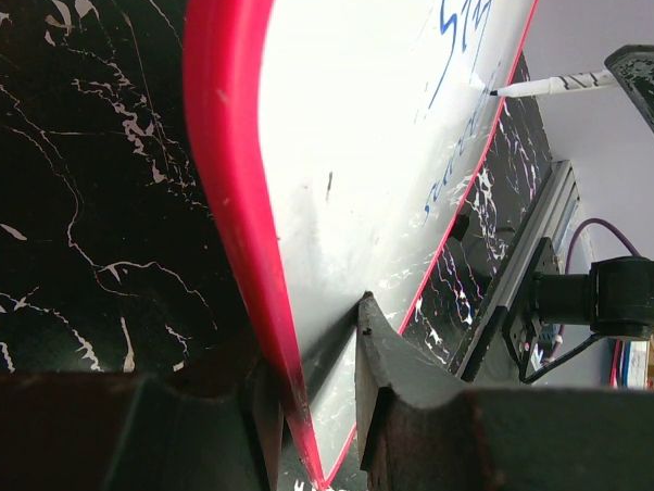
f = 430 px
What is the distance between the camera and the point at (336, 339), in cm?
approximately 13.2 centimetres
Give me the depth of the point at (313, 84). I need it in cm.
approximately 7.1 centimetres
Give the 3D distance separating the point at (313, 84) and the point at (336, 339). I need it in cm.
approximately 8.3 centimetres
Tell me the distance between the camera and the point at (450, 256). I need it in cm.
approximately 41.2 centimetres
